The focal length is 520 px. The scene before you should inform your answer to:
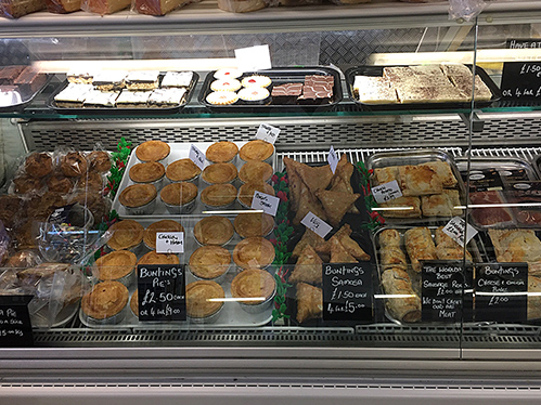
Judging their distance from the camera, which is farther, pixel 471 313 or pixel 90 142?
pixel 90 142

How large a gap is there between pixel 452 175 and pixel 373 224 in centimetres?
51

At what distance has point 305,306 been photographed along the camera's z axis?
2087mm

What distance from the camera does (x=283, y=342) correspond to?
2055 mm

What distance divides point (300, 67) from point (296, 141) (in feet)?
1.71

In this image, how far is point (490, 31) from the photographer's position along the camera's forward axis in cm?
184

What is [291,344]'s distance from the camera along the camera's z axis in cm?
205

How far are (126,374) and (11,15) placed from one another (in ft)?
4.70

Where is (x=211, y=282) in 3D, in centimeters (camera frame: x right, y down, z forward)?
(-25, 34, 220)

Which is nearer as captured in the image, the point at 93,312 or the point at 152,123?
the point at 93,312

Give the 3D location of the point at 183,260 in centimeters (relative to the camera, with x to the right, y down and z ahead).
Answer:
(-38, 26, 229)

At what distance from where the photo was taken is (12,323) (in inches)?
80.0

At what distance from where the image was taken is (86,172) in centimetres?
267

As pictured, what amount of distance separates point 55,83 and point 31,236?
29.8 inches

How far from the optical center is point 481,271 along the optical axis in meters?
2.03

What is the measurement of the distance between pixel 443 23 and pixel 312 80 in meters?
0.57

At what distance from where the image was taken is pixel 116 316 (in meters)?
2.13

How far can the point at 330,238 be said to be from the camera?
2.35 meters

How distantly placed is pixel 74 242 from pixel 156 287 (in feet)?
2.06

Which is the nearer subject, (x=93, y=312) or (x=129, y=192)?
(x=93, y=312)

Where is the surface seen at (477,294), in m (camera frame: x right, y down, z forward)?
(0.81, 0.36, 2.03)
